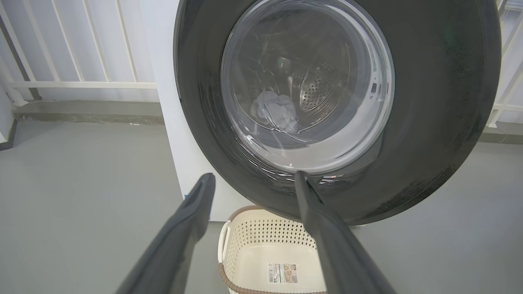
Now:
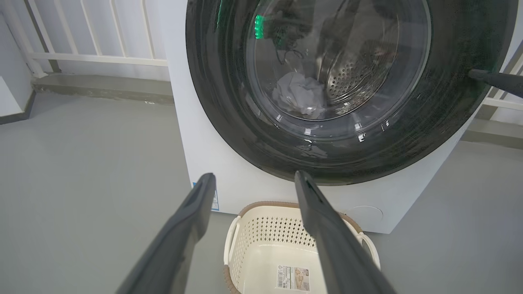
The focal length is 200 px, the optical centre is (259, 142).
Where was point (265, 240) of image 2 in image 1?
[255, 242]
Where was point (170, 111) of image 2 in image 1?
[156, 131]
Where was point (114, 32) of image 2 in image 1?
[97, 59]
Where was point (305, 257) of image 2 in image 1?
[293, 254]
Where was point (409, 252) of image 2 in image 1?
[384, 239]
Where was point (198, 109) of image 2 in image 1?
[186, 127]
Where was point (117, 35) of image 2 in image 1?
[100, 61]
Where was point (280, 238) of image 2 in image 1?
[268, 239]
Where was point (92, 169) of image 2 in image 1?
[82, 192]
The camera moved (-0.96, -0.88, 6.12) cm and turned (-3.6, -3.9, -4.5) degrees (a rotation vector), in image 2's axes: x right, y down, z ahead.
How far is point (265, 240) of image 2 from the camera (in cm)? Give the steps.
Same point in image 1: (255, 242)
Lens distortion: small
With the camera's turn undone = (255, 242) rotated by (3.6, 3.9, 4.5) degrees = (261, 227)
Shift in y = 227 - 240 = -13 px
Pixels from centre = 227 - 142 = 85 px
Depth = (focal length * move down - pixels from centre * move ahead) / shift = (200 * (-0.88) - 85 * 6.12) / (-13) = (-176 - 520.2) / (-13) = -696.2 / (-13) = 53.6 cm
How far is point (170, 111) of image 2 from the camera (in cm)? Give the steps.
Same point in image 1: (156, 131)
Lens distortion: small
With the camera's turn undone = (156, 131) rotated by (3.6, 3.9, 4.5) degrees = (174, 112)
Shift in x = 174 - 170 = 4 px, too small to triangulate
Depth ≈ 109.8 cm
